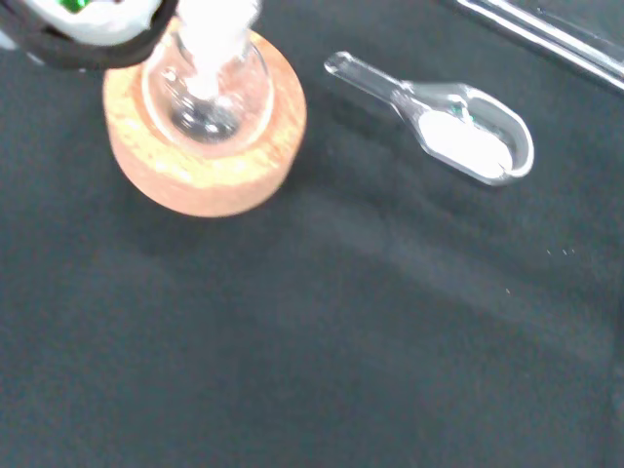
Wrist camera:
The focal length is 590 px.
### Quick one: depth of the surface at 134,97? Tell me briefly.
Depth: 22.9 cm.

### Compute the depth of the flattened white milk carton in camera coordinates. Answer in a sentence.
The camera can't see the flattened white milk carton from here.

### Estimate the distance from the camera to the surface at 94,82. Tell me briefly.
26.0 cm or so.

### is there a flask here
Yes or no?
Yes

